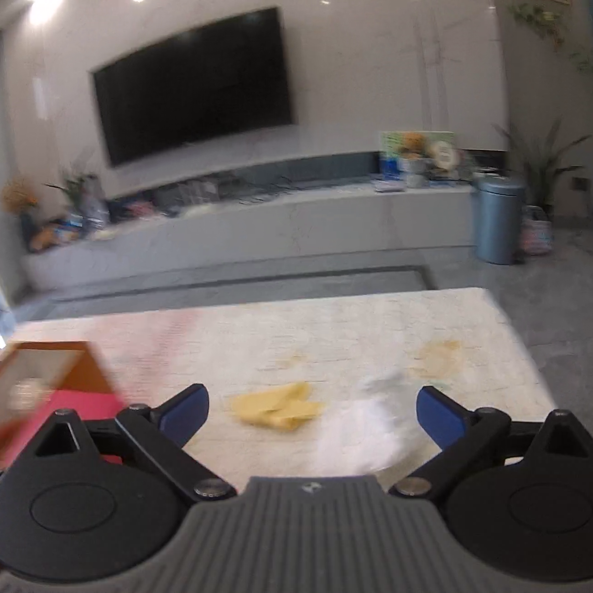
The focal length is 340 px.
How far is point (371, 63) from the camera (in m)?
1.387
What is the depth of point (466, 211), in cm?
151.2
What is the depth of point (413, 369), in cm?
40.7
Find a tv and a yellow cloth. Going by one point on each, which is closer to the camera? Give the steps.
Tv: pixel (216, 79), depth: about 138.9 cm
Yellow cloth: pixel (282, 408), depth: about 38.8 cm
Compare the depths: 38.8 < 138.9
Closer: yellow cloth
